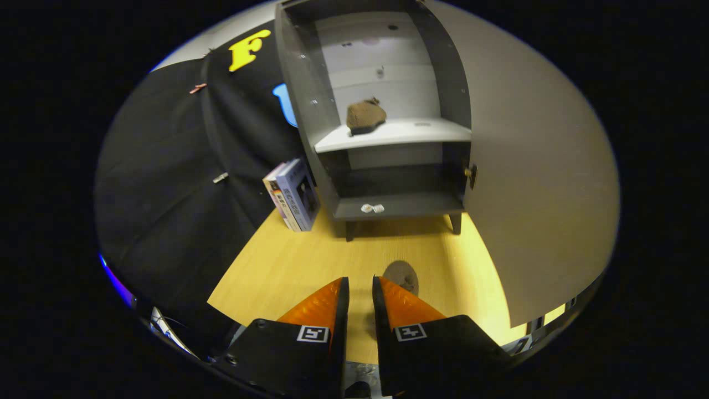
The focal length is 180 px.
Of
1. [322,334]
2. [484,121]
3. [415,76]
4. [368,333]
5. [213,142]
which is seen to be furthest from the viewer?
[213,142]

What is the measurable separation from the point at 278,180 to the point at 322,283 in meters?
0.359

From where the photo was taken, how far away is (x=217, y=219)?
0.683m

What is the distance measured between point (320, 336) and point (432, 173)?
0.641m

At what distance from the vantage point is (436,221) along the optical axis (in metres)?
0.572

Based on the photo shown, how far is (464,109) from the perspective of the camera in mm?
309

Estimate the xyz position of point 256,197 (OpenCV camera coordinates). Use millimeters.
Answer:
(-542, -56, 840)

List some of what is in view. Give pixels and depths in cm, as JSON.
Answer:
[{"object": "grey shoe cabinet", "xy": [306, 94], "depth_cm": 30.9}, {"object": "small knob", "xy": [471, 175], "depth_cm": 33.5}, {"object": "wooden floor", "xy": [299, 266], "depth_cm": 48.9}]

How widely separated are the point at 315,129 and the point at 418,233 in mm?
442

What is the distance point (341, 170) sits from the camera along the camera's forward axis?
0.578 meters

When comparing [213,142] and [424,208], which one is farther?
[213,142]

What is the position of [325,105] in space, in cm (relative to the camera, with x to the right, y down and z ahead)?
(-9.5, -32.3, 42.2)

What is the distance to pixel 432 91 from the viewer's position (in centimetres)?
44.5

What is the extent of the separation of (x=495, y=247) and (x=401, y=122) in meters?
0.430

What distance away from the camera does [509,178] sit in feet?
0.645

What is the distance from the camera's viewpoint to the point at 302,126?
30.8cm

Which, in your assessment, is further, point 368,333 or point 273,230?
point 273,230

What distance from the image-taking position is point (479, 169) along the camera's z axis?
0.292m
